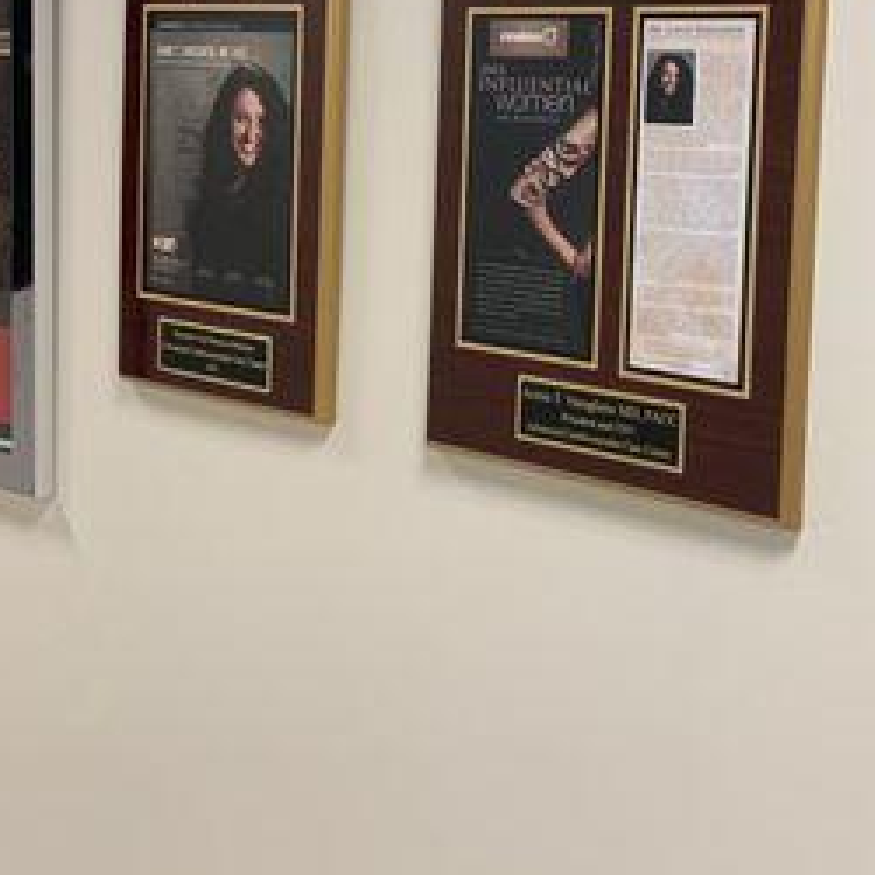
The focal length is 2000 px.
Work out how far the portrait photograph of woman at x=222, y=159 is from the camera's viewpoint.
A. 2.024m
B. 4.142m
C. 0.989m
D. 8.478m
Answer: A
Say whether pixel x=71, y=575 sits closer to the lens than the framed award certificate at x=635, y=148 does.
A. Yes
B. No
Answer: B
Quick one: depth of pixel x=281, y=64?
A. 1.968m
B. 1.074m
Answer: A
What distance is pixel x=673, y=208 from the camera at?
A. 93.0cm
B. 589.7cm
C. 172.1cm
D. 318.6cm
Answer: C
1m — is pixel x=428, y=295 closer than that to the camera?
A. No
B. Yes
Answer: A
